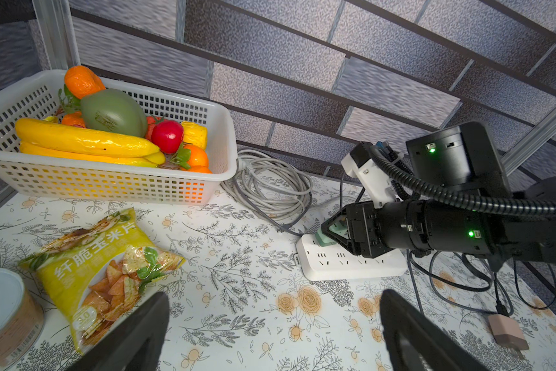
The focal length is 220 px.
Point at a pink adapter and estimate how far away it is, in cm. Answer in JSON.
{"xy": [507, 332], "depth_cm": 39.3}
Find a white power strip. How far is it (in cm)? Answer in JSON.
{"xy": [350, 264], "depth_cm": 39.3}
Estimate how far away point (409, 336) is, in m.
0.07
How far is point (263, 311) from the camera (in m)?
0.32
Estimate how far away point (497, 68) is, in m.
0.54
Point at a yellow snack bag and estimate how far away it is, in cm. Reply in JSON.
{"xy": [107, 269], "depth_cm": 25.5}
